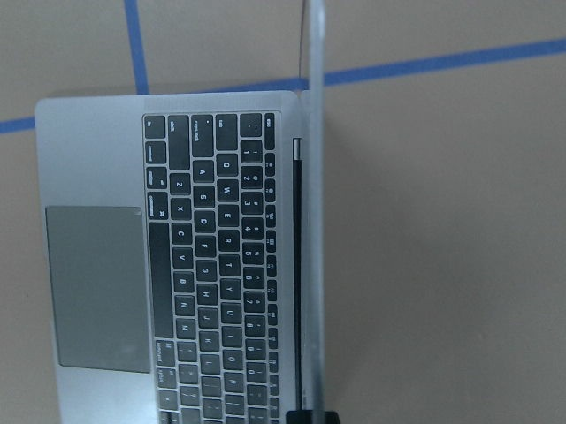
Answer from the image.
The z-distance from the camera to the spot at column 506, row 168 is 294mm.
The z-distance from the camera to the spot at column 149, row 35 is 318mm.
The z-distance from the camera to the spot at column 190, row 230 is 314mm.
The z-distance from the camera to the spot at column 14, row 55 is 334mm.
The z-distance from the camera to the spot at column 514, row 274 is 303mm.
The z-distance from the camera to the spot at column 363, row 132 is 306mm.
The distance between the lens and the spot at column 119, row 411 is 343mm.
